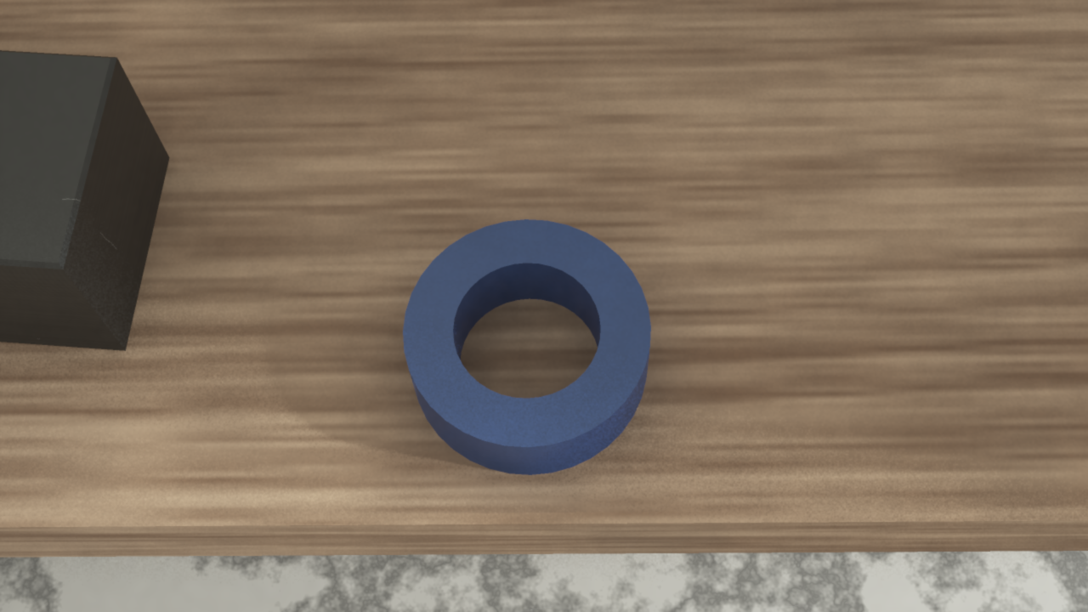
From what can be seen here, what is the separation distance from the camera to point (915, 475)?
0.307m

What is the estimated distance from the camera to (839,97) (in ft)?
1.143

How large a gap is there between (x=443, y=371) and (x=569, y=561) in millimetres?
689

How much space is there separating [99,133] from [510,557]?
0.708 m

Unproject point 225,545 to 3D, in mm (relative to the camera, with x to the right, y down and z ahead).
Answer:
(-74, 55, 324)

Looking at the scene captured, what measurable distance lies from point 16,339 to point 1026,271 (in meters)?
0.235

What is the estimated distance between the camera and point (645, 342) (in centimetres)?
30.2

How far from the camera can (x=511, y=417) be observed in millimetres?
295

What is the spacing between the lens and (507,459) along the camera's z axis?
0.301m

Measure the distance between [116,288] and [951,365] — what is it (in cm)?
18.9

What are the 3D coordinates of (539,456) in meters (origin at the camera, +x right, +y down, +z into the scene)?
(-0.001, 0.032, 0.299)

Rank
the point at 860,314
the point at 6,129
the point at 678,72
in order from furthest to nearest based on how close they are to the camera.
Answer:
the point at 678,72
the point at 860,314
the point at 6,129

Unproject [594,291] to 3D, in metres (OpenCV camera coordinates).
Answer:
(0.011, -0.003, 0.307)

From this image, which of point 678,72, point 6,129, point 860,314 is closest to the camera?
point 6,129

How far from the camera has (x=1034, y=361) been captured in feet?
1.043

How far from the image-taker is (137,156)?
32.2 centimetres

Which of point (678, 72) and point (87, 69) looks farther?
point (678, 72)

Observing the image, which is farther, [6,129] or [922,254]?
[922,254]

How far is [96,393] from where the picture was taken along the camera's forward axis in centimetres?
32.0

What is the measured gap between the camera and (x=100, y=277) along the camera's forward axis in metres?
0.305

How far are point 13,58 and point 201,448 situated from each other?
3.73 inches

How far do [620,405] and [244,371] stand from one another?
8.9cm
